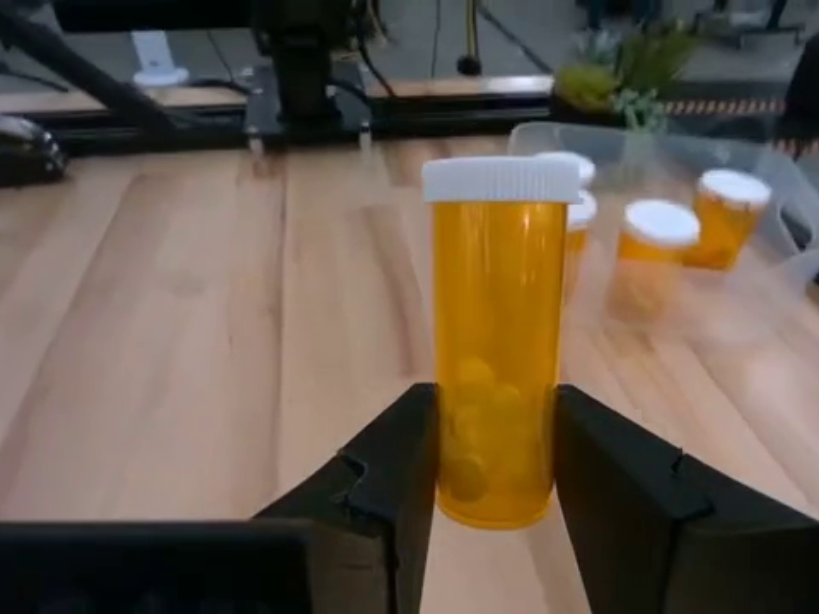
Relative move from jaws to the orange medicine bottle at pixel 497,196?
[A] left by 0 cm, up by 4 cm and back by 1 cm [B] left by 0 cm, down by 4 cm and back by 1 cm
[A]
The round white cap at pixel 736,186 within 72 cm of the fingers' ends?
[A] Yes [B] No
[A]
